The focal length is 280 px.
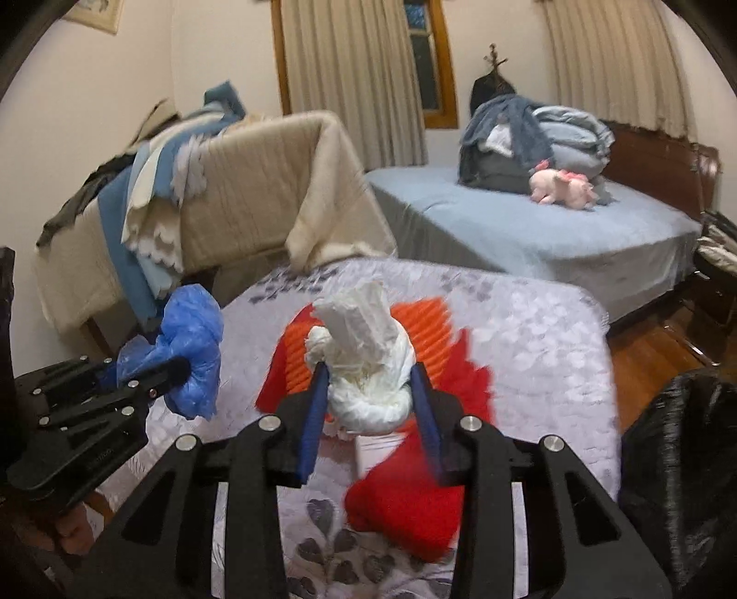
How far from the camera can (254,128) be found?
1.460 feet

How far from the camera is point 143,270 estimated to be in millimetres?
419

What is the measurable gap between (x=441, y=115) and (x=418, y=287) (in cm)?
263.1

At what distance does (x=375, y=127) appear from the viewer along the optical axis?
212.6 centimetres

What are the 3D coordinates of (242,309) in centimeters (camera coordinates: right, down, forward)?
(-21.3, 1.2, 43.5)

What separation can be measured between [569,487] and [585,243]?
2.712ft

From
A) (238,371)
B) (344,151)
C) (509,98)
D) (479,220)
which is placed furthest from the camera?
(509,98)

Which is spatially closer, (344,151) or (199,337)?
(199,337)

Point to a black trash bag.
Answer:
(682, 461)

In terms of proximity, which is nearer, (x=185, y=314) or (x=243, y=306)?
(x=185, y=314)

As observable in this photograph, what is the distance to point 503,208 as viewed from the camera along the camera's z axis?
0.90m

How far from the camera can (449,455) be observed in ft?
0.22

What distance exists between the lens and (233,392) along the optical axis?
28.7cm

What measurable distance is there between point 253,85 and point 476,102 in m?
2.07

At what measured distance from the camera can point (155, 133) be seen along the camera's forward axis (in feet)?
1.73

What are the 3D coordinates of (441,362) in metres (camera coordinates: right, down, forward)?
(0.053, 0.045, 0.205)

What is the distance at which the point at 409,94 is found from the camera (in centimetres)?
198.9

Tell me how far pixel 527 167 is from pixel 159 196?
1365mm

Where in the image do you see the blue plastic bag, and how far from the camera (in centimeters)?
(187, 340), 14.9 centimeters
